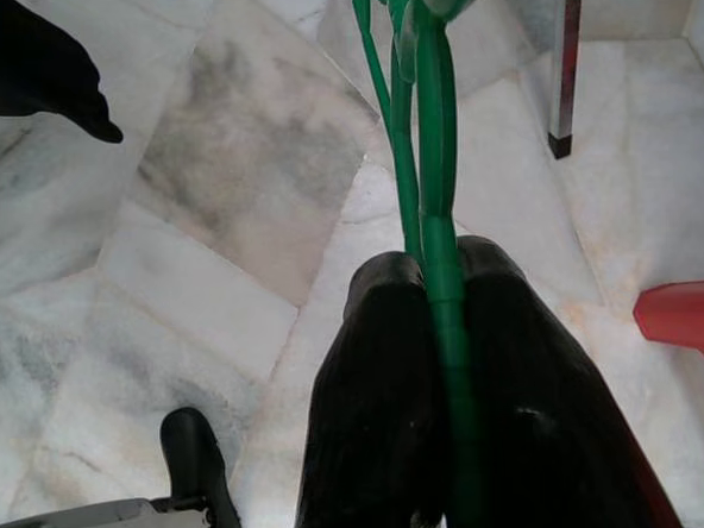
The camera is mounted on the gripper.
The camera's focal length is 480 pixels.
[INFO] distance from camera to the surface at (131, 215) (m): 0.707
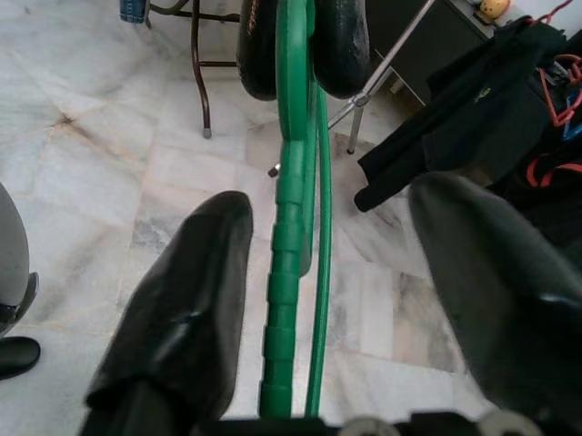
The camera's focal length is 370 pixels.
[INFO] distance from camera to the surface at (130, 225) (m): 0.894
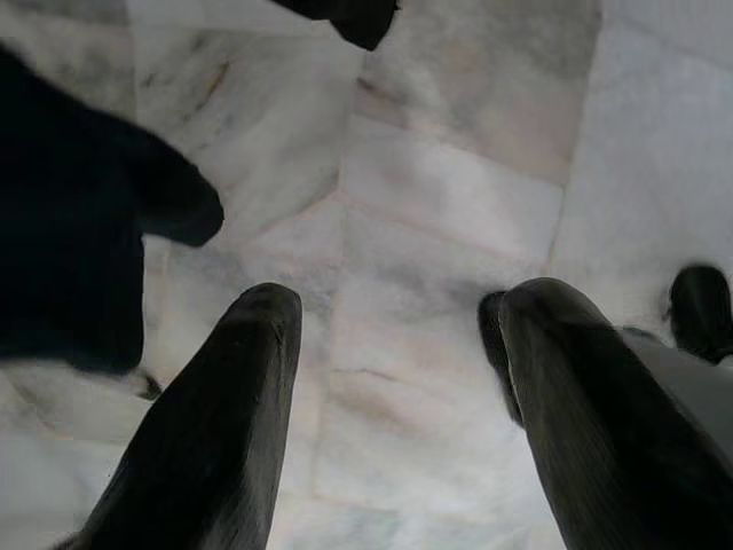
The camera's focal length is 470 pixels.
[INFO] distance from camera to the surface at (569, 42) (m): 0.621
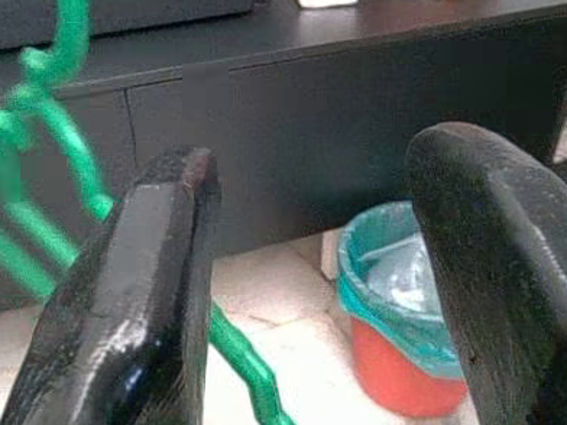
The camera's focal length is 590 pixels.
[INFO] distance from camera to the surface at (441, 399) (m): 0.858
